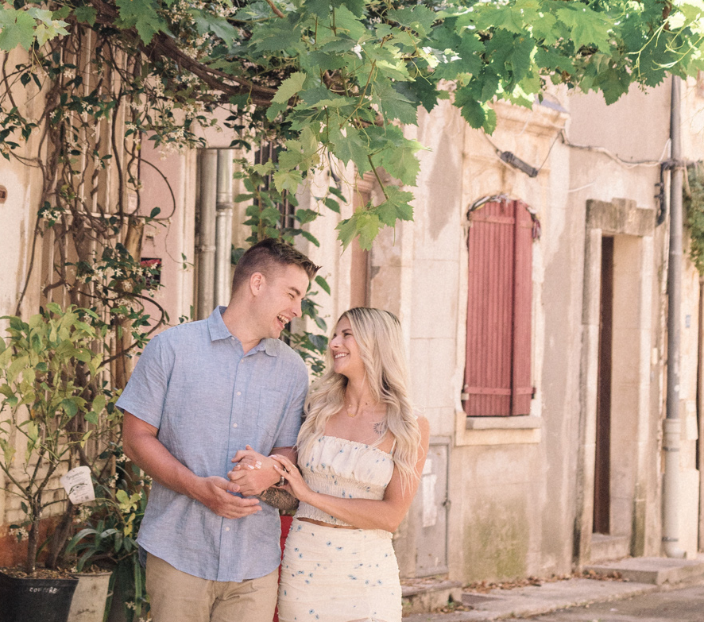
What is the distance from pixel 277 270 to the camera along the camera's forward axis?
5239mm

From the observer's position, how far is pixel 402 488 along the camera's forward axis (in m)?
5.04

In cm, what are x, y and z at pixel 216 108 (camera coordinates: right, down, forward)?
(-78, -117, 991)

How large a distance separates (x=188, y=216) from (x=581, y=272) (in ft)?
16.2

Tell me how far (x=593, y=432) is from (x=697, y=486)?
1518 millimetres

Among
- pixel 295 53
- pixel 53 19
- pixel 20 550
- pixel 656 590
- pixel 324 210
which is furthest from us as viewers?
pixel 656 590

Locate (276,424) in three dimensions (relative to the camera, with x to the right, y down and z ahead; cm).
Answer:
(-23, 34, 527)

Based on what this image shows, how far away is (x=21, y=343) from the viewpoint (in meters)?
7.40

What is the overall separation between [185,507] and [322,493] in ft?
1.43

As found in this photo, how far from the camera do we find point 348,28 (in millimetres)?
5642

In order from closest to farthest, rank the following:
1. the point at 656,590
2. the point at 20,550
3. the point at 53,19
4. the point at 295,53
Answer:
1. the point at 53,19
2. the point at 295,53
3. the point at 20,550
4. the point at 656,590

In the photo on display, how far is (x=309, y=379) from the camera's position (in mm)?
5673

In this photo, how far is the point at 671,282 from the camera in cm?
1506

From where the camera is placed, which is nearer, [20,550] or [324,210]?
[20,550]

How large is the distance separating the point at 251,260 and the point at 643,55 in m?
2.98

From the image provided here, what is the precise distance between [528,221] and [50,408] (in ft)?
21.1

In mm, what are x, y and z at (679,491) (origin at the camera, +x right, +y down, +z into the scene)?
(2786, 1530, 14833)

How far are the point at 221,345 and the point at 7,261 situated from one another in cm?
301

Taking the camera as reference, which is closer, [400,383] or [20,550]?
[400,383]

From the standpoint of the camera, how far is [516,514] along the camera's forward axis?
13.1 metres

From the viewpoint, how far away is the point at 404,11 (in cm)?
710

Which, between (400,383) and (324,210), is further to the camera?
(324,210)

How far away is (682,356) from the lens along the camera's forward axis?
1516 cm
